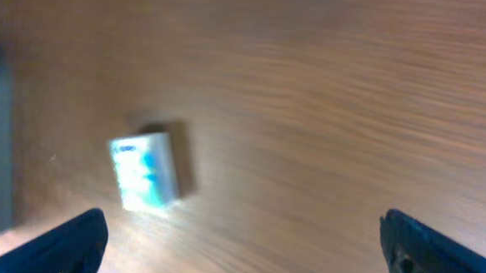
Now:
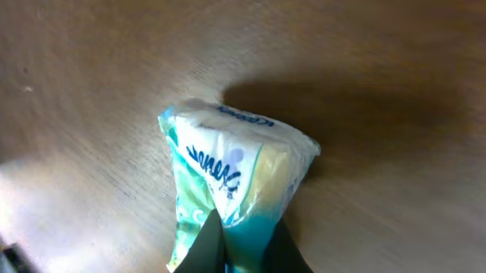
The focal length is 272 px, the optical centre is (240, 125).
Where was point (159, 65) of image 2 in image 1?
[128, 128]
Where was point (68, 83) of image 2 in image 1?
[81, 147]
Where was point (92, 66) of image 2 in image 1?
[96, 135]
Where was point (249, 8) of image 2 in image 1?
[156, 102]
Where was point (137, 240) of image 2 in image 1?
[123, 230]
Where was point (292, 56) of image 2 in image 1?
[171, 115]
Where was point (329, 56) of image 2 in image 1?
[180, 113]
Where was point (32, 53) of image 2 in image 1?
[59, 136]
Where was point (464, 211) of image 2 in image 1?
[223, 152]
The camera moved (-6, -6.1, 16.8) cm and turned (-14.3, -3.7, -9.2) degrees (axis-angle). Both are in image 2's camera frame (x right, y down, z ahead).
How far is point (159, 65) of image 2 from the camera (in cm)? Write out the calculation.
Same point in image 1: (128, 128)
Lens distortion: small
With the camera's turn undone = (128, 128) rotated by (14.3, 3.7, 9.2) degrees = (151, 43)
Shift in y = 43 - 65 = -22 px
Pixels from centre = 43 - 125 = -82 px
Depth = (focal length * move down - pixels from centre * move ahead) / shift = (272 * (-6.1) - (-82) * 16.8) / (-22) = (-1659.2 - (-1377.6)) / (-22) = -281.6 / (-22) = 12.8 cm
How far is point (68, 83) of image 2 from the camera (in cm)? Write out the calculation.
Same point in image 1: (81, 147)
Lens distortion: small
With the camera's turn undone = (81, 147) rotated by (14.3, 3.7, 9.2) degrees = (105, 55)
Shift in x = 105 - 68 = 37 px
Pixels from centre = 105 - 240 = -135 px
Depth = (focal length * move right - pixels from centre * move ahead) / shift = (272 * (-6) - (-135) * 16.8) / 37 = (-1632 - (-2268)) / 37 = 636 / 37 = 17.2 cm
